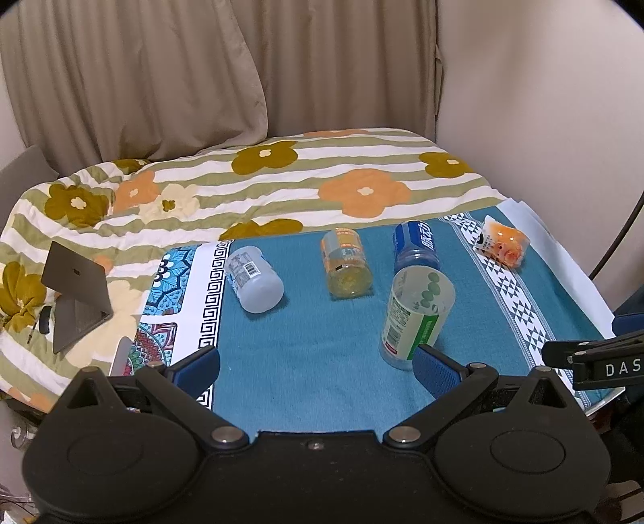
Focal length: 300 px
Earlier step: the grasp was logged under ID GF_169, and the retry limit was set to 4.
In this image, which is closer: the wall at x=543, y=100 or the point at x=226, y=339?
Answer:
The point at x=226, y=339 is nearer.
How far away does the teal cloth at x=322, y=355 sit from the point where this was shot?
Answer:
About 34.4 cm from the camera.
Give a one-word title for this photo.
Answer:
Bottles
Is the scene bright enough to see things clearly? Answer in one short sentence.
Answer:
Yes, the scene is evenly lit and easy to see.
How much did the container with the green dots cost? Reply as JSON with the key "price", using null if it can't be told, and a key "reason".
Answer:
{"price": null, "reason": "The photo doesn't show what it cost."}
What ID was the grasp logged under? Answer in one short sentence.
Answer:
The grasp was logged under ID GF_169.
